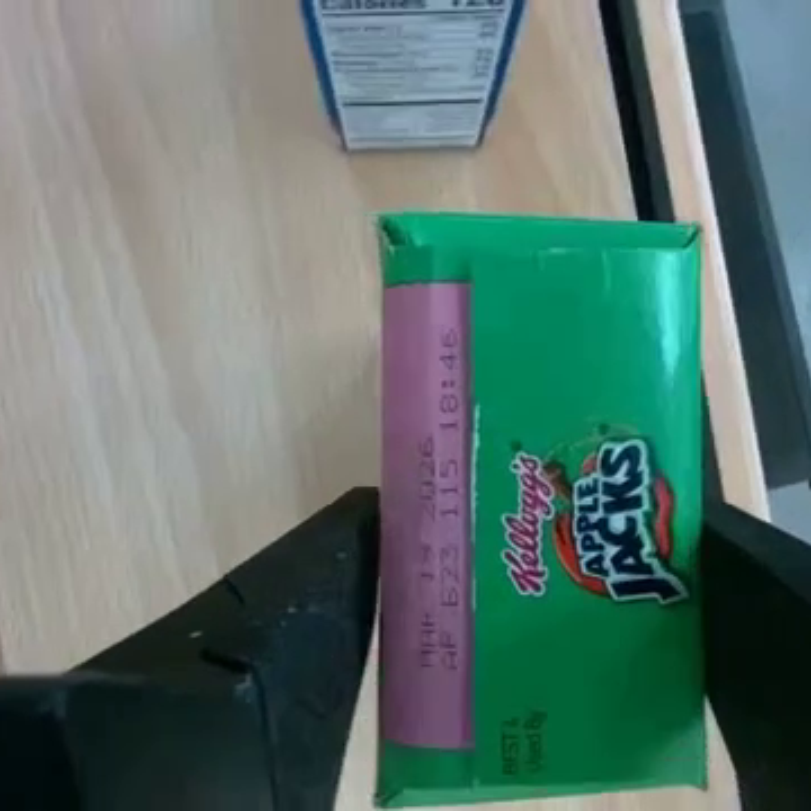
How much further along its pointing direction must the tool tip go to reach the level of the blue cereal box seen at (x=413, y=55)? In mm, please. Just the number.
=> 71
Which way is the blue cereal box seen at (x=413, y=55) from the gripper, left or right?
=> left
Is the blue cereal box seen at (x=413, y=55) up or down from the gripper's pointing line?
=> up
